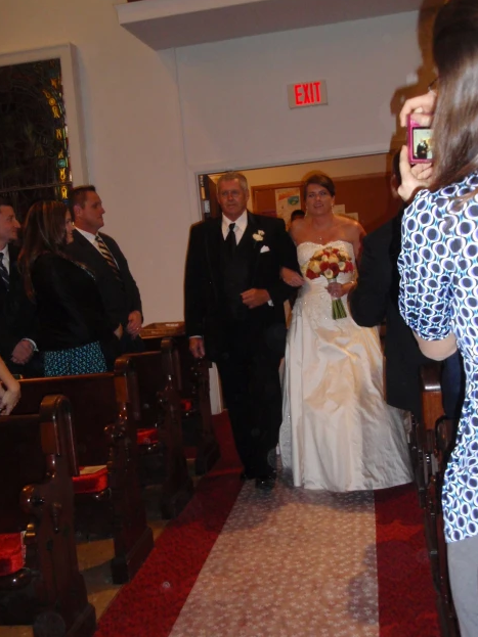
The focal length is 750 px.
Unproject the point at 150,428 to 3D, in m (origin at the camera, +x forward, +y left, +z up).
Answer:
(4.92, 0.58, -0.73)

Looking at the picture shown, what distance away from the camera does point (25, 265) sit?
445 centimetres

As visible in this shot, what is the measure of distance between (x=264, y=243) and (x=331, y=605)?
2467 millimetres

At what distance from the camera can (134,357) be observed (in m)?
4.66

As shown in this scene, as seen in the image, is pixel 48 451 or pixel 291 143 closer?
pixel 48 451

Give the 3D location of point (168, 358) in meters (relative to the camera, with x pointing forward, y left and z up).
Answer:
(4.62, 0.44, -0.25)

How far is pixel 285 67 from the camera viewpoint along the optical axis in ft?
23.7

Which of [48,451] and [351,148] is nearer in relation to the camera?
[48,451]

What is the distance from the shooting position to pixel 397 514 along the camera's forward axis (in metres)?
4.27

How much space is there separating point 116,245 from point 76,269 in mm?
1442

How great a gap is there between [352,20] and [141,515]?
5176 mm

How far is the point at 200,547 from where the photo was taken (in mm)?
4030

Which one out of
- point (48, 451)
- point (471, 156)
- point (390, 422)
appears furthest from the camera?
point (390, 422)

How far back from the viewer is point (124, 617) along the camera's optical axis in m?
3.31

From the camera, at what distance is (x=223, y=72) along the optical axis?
7338 millimetres

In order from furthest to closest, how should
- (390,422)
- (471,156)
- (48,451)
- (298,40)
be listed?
(298,40)
(390,422)
(48,451)
(471,156)

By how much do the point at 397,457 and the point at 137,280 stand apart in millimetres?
3832

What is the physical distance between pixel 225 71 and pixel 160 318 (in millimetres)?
2533

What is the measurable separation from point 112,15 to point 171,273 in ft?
8.57

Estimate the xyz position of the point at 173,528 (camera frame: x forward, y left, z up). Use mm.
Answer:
(4366, 382, -1224)

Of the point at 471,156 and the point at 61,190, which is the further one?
the point at 61,190

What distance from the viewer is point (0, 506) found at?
2.95 m

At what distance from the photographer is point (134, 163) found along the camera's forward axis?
7540mm
